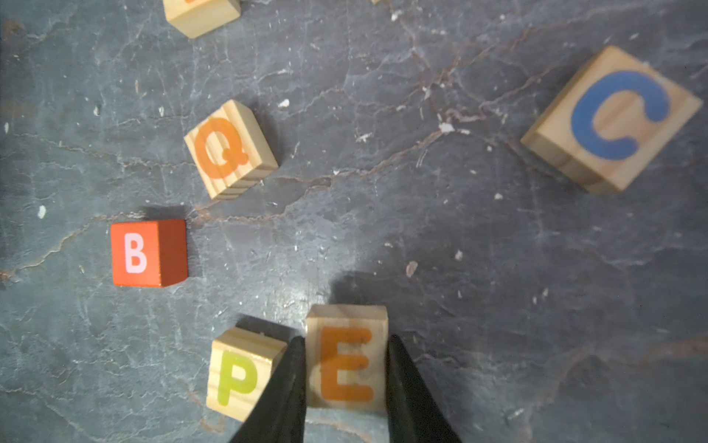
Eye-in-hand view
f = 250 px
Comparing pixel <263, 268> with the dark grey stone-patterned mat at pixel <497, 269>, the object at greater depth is pixel <263, 268>.
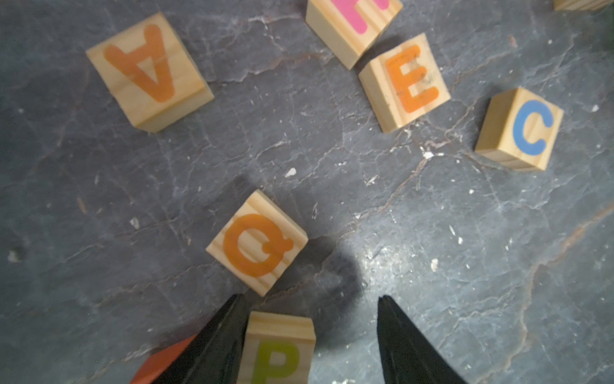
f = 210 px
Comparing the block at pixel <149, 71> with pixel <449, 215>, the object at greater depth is pixel <449, 215>.
